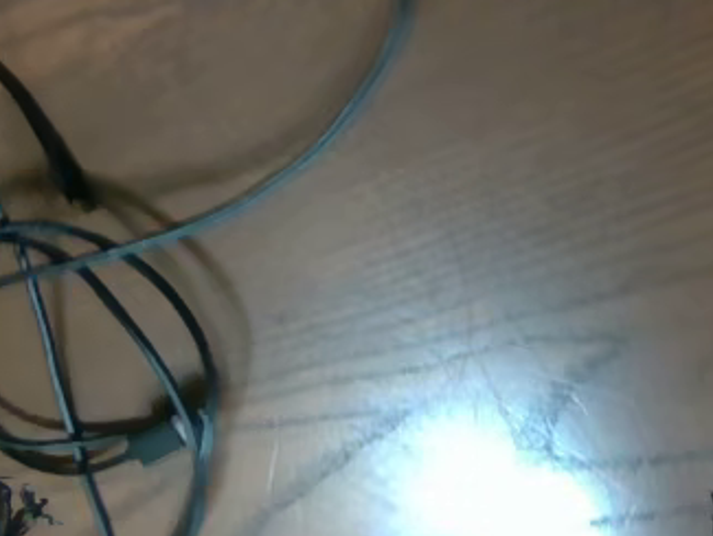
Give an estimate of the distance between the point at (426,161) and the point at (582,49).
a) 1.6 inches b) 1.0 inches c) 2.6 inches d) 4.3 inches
c
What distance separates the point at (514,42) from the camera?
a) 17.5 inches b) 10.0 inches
b
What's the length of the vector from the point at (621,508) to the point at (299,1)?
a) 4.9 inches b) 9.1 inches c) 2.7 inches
b
